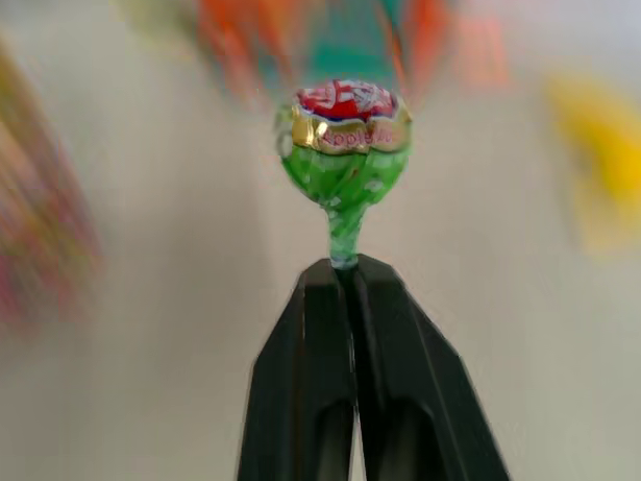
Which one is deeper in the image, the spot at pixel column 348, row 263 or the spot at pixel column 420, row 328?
the spot at pixel column 348, row 263
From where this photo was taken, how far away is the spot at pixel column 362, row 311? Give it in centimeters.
about 7.7 cm
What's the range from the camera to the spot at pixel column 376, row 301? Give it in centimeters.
about 7.5 cm
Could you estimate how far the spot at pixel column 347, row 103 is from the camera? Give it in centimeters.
about 8.5 cm
